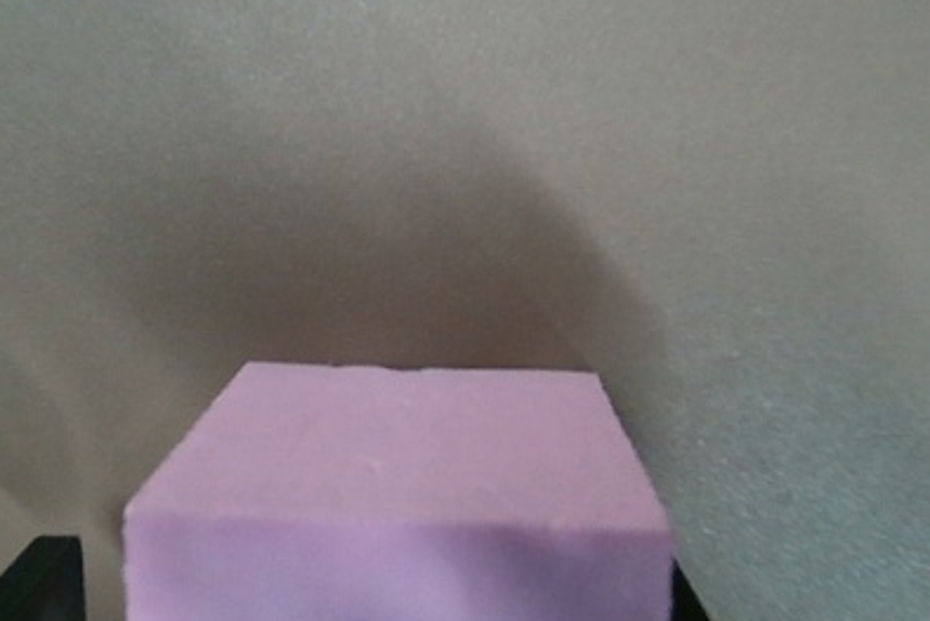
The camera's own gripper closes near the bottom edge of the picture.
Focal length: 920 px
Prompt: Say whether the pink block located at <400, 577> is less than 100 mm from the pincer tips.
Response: yes

